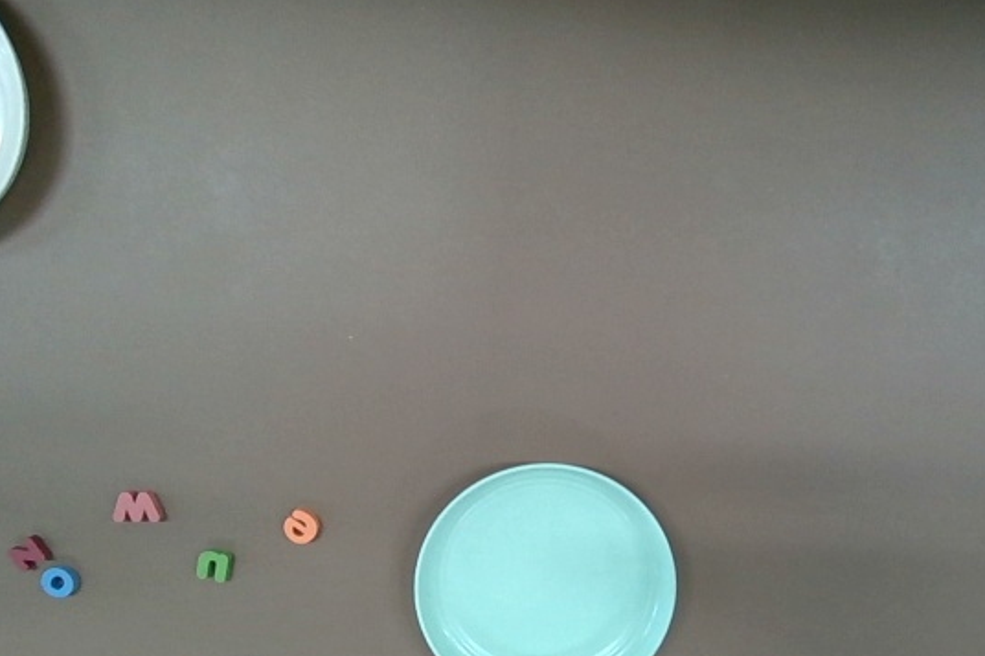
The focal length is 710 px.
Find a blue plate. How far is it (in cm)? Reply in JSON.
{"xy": [544, 570], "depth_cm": 55.7}
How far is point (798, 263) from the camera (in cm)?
52.4
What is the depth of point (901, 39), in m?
0.499
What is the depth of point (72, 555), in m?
0.562
